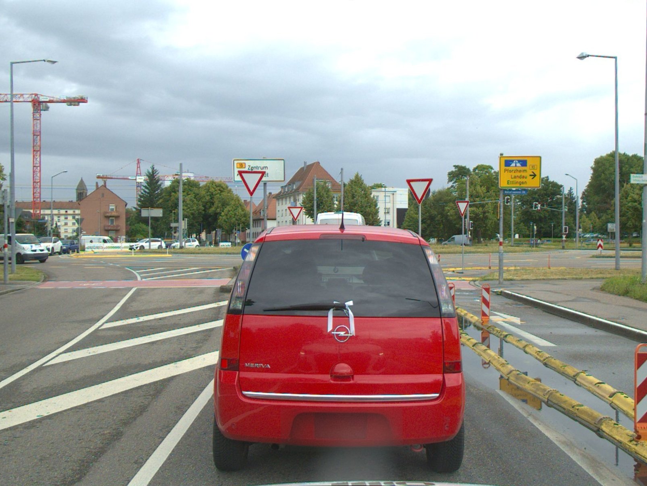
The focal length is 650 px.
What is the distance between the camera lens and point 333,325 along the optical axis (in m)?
3.92

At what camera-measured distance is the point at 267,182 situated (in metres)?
23.2

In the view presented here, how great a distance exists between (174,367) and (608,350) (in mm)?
6196

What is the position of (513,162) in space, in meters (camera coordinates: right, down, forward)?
(6.81, -2.76, 23.14)

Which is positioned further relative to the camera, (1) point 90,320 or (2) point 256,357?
(1) point 90,320

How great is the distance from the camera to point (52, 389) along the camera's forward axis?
22.7 ft

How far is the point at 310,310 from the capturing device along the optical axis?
397 centimetres

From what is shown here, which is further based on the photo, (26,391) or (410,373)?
(26,391)

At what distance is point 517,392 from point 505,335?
13731mm

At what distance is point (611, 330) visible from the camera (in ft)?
38.2

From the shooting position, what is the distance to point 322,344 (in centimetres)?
388

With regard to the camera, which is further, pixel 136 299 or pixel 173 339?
pixel 136 299

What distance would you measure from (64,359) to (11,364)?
25.1 inches

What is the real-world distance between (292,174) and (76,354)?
48.1ft

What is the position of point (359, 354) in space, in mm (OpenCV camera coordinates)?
(215, 632, 3888)

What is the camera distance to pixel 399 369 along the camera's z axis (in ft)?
12.7

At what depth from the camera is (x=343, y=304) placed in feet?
12.7

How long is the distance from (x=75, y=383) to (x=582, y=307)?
11.0 metres

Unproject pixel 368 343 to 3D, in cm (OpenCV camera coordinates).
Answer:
(27, 58, 392)

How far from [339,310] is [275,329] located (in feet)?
1.33

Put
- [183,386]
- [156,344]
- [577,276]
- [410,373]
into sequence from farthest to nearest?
[577,276], [156,344], [183,386], [410,373]

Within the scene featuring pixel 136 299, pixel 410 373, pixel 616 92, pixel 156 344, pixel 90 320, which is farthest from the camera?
pixel 616 92

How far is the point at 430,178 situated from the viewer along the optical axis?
19.0 metres
